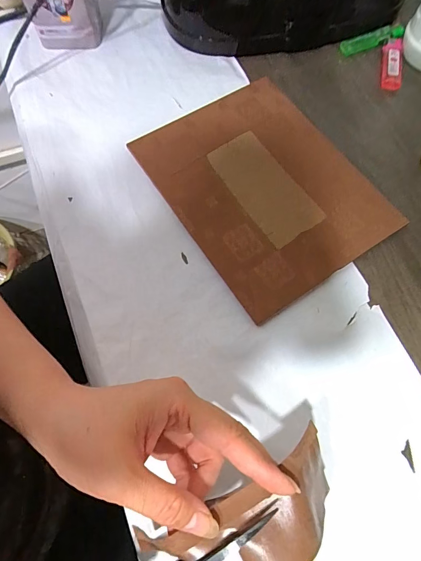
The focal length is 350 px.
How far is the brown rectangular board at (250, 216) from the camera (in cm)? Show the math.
Edge pixels: (198, 108), (324, 282)
Actual span ≈ 21.8 cm
Span in pixels = √((324 − 198)² + (282 − 108)²) = 215 px
Distance = focal length × actual span ÷ span in pixels = 350 × 21.8 ÷ 215 = 35.5 cm
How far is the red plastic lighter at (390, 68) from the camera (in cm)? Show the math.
Edge pixels: (392, 40), (390, 91)
Actual span ≈ 6.1 cm
Span in pixels = √((392 − 390)² + (91 − 40)²) = 51 px
Distance = focal length × actual span ÷ span in pixels = 350 × 6.1 ÷ 51 = 41.9 cm
